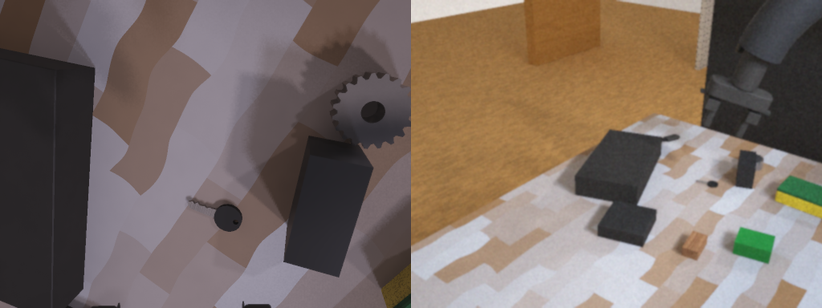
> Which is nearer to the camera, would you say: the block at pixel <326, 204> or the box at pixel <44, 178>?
The block
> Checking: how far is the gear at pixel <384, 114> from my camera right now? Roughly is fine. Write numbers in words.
Eighteen centimetres
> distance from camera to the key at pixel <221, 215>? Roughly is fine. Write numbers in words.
Twenty-four centimetres
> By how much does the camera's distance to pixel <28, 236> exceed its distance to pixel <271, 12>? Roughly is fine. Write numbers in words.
Five centimetres
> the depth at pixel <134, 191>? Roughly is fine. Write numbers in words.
Twenty-six centimetres
